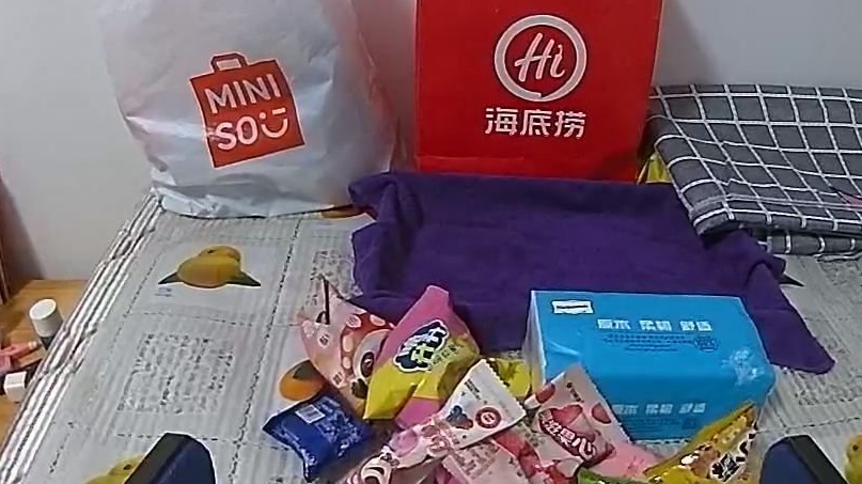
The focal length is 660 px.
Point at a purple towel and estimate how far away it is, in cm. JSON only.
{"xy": [497, 240], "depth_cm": 59.7}
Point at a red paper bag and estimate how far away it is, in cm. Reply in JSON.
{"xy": [538, 24], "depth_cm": 56.2}
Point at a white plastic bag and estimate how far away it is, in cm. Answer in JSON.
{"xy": [241, 72], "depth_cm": 52.6}
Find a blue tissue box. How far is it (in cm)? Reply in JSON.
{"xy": [674, 361], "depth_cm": 39.0}
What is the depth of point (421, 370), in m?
0.375
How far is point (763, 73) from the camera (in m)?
0.731
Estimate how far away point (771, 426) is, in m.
0.423
